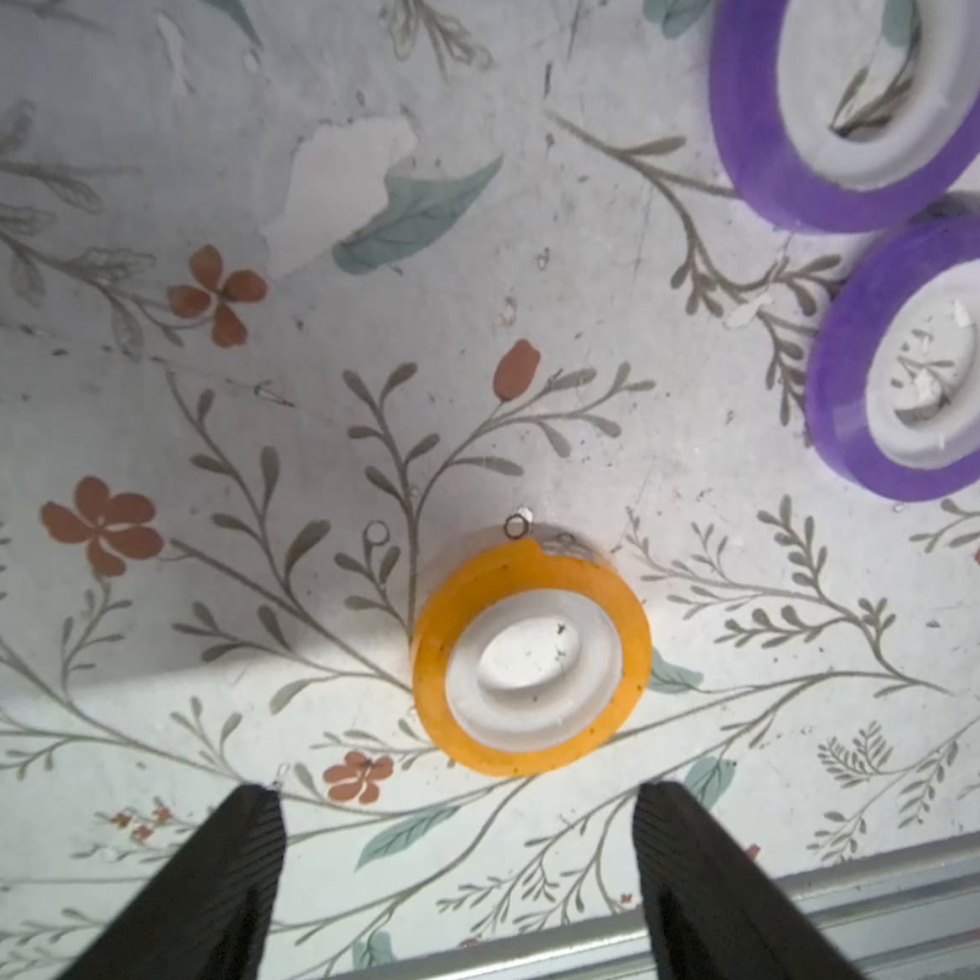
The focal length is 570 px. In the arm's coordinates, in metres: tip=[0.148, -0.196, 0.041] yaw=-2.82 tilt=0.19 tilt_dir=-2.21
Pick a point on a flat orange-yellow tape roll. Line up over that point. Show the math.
Flat orange-yellow tape roll: at (428, 675)
Going straight down, the gripper lands at: (448, 674)
Error right in the image ≈ -0.004 m
Error up in the image ≈ 0.000 m
Image right, in the arm's axes = (cos(yaw), sin(yaw)) = (cos(-2.82), sin(-2.82)) = (-0.949, -0.316)
Image up, in the arm's axes = (-sin(yaw), cos(yaw)) = (0.316, -0.949)
Move = error right × image right + error up × image up = -0.004 × (-0.949, -0.316) + 0.000 × (0.316, -0.949) = (0.004, 0.001) m
Target = tip + move = (0.148, -0.196) + (0.004, 0.001) = (0.152, -0.195) m
Length of the move = √(0.004² + 0.001²) = 0.004 m
Lined up already (within 0.02 m)? 0.004 < 0.02, so yes
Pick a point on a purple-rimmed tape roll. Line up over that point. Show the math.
Purple-rimmed tape roll: at (745, 122)
Going straight down, the gripper lands at: (448, 674)
Error right in the image ≈ 0.055 m
Error up in the image ≈ 0.103 m
Image right, in the arm's axes = (cos(yaw), sin(yaw)) = (cos(-2.82), sin(-2.82)) = (-0.949, -0.316)
Image up, in the arm's axes = (-sin(yaw), cos(yaw)) = (0.316, -0.949)
Move = error right × image right + error up × image up = 0.055 × (-0.949, -0.316) + 0.103 × (0.316, -0.949) = (-0.020, -0.115) m
Target = tip + move = (0.148, -0.196) + (-0.020, -0.115) = (0.128, -0.311) m
Length of the move = √((-0.020)² + (-0.115)²) = 0.117 m
Lined up already (within 0.02 m)? 0.117 ≥ 0.02, so no
